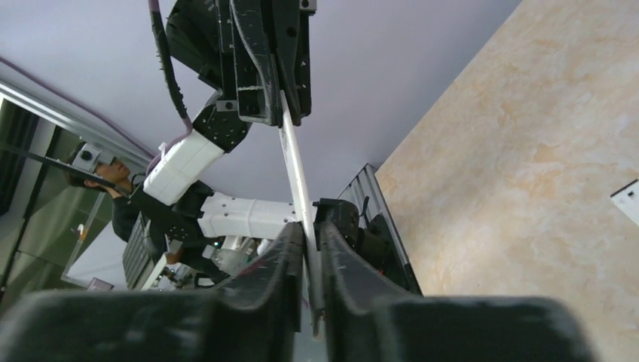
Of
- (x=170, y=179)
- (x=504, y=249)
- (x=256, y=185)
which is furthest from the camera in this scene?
(x=256, y=185)

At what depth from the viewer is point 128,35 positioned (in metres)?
0.666

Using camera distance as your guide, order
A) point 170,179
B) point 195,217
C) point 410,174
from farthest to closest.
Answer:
point 410,174
point 195,217
point 170,179

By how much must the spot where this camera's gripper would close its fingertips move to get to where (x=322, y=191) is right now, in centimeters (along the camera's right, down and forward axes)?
(1.0, 0.1, 72.2)

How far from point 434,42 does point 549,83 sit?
302 mm

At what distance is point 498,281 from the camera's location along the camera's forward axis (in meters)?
0.376

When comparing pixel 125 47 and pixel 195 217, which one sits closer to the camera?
pixel 195 217

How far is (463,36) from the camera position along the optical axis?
694 mm

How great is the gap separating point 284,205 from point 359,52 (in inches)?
15.29

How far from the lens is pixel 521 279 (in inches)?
13.93

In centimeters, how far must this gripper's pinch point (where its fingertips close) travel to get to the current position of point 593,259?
31.0

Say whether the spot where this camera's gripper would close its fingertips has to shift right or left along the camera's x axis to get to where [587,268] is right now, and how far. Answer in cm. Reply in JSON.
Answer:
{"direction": "right", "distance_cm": 25.8}

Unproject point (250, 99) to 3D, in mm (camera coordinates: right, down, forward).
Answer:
(-55, -66, 257)

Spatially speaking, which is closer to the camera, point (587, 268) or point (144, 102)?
point (587, 268)

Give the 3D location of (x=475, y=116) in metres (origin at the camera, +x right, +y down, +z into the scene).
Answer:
(0.269, -0.115, 0.562)

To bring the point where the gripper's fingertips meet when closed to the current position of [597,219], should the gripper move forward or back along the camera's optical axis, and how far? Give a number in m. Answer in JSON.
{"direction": "forward", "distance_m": 0.170}

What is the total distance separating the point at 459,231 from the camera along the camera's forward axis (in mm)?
464

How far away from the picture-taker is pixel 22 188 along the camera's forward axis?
3.110 m

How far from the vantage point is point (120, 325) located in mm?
31

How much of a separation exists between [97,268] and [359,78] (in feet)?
8.830

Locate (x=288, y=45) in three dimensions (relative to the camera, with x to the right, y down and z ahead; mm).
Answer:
(-22, -96, 227)

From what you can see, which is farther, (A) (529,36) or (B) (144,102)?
(B) (144,102)

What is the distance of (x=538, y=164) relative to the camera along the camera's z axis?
0.407 m

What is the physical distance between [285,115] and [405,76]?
61.1 cm

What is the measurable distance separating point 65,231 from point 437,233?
3.871 meters

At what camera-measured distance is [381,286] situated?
7.8 cm

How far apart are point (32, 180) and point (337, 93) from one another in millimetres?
3687
